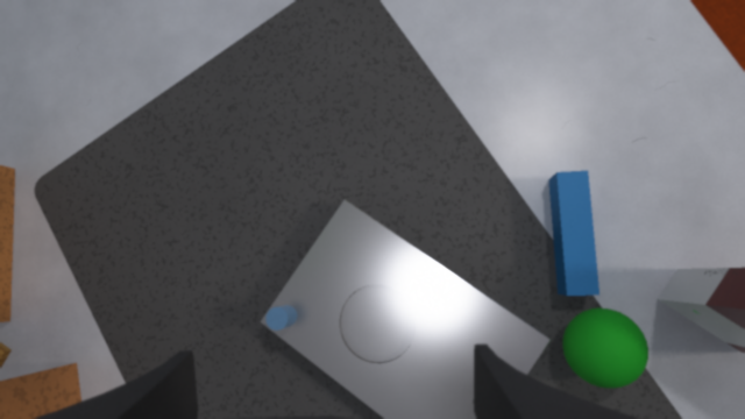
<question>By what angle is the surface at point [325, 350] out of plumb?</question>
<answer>90°</answer>
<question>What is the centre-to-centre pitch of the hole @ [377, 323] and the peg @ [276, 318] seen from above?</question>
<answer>5 centimeters</answer>
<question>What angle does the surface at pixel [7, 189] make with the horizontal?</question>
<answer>90°</answer>
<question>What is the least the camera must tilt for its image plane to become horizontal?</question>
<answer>11°</answer>
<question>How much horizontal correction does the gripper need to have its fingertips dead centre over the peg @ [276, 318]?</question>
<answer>6 centimeters</answer>
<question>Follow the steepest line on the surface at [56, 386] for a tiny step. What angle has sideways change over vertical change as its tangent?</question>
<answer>0°</answer>
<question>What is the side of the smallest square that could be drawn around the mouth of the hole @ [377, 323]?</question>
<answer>4 centimeters</answer>
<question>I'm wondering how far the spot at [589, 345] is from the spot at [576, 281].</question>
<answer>3 centimeters</answer>
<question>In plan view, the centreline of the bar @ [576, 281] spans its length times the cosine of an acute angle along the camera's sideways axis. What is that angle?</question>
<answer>88°</answer>
